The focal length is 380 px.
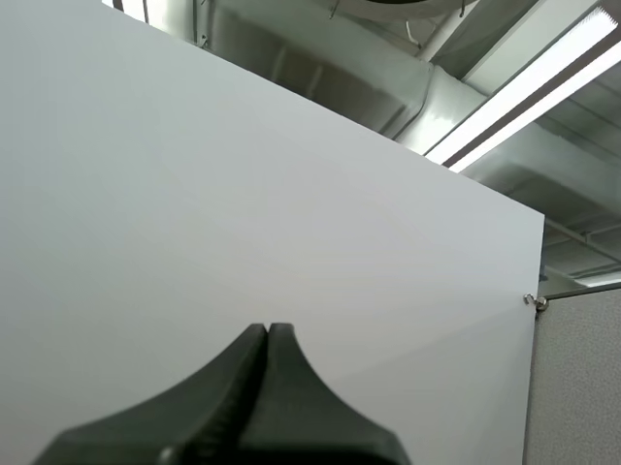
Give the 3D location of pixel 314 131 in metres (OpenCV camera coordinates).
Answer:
(0.003, -0.146, 0.520)

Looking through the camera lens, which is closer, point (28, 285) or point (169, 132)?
point (28, 285)

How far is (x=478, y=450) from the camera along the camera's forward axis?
47.6 centimetres

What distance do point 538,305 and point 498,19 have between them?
1.014m

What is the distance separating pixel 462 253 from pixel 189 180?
1.280 feet

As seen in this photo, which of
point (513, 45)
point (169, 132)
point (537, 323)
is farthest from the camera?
point (513, 45)

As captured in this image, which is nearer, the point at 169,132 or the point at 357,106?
the point at 169,132

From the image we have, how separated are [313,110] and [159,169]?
0.224 m

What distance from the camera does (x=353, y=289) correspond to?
47.9cm

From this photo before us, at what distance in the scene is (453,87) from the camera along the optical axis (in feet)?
4.596

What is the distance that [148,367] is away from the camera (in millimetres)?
387

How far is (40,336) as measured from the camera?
0.367 meters

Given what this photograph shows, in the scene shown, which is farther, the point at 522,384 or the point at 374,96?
the point at 374,96

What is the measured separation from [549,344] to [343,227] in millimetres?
343

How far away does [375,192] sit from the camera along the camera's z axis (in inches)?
20.71

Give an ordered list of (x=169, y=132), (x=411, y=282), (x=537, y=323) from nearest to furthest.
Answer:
(x=169, y=132) → (x=411, y=282) → (x=537, y=323)

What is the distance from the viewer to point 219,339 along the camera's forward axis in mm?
415

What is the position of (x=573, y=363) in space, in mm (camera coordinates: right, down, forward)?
(340, 166, 485)

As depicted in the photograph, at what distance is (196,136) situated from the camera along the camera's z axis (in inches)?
18.32

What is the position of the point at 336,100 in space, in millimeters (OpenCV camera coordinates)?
(93, -545, 1499)

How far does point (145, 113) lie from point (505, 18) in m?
1.199

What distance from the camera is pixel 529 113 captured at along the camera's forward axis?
87.3 centimetres

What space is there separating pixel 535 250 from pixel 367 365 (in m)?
0.350
